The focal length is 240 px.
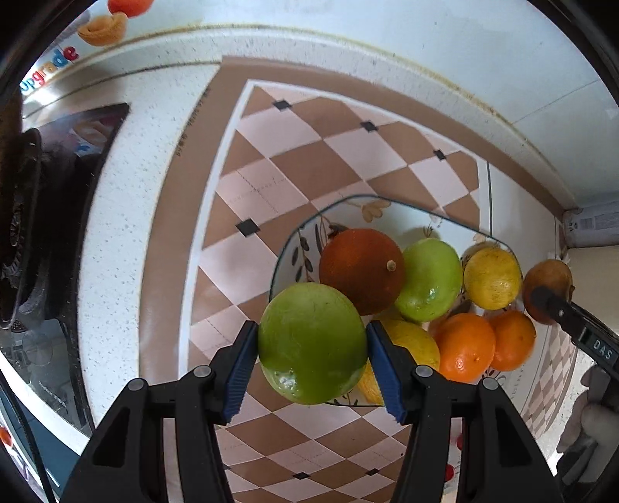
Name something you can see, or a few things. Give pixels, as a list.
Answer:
- wall sticker (50,70)

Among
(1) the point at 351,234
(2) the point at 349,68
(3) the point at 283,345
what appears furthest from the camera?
(2) the point at 349,68

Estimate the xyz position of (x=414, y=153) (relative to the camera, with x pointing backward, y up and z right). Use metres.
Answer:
(-0.200, 0.107, 0.102)

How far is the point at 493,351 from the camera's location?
149 millimetres

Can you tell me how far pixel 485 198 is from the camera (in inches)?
8.45

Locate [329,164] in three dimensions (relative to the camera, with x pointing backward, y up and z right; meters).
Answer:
(-0.187, 0.083, 0.016)

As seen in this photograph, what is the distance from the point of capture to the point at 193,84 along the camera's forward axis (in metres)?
0.17

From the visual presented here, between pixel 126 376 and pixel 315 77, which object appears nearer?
pixel 126 376

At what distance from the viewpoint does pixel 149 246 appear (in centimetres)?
16.3

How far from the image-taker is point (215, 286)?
0.564 feet

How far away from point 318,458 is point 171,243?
0.25 m

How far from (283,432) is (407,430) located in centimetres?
13.4

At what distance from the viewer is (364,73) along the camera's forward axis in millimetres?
181

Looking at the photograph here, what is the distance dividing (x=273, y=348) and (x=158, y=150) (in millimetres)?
198

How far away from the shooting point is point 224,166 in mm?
174

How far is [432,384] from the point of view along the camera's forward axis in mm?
62

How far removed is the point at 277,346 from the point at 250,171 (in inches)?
5.56

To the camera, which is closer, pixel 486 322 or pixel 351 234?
pixel 351 234
